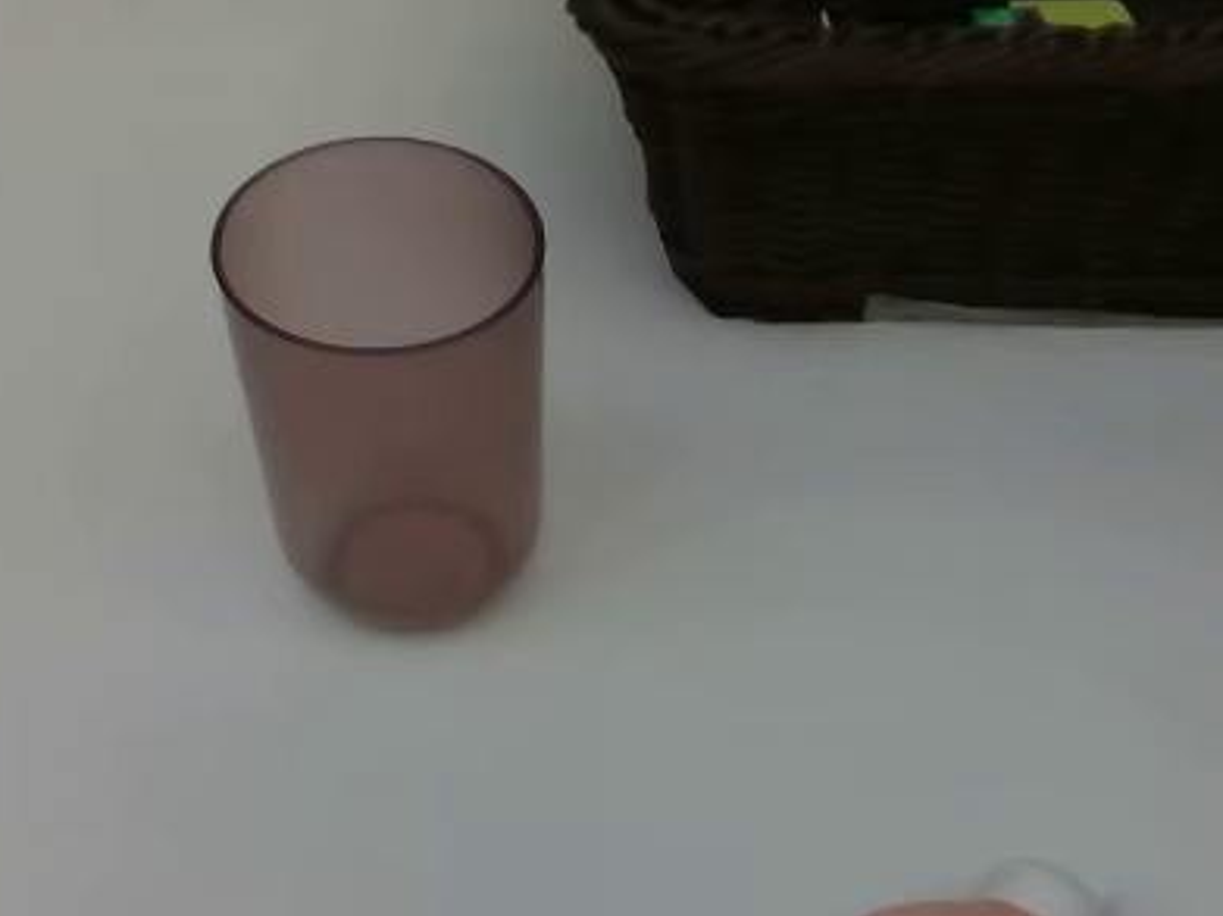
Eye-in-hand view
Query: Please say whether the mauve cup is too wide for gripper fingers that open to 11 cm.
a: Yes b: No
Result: b
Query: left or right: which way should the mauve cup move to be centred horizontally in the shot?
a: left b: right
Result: b
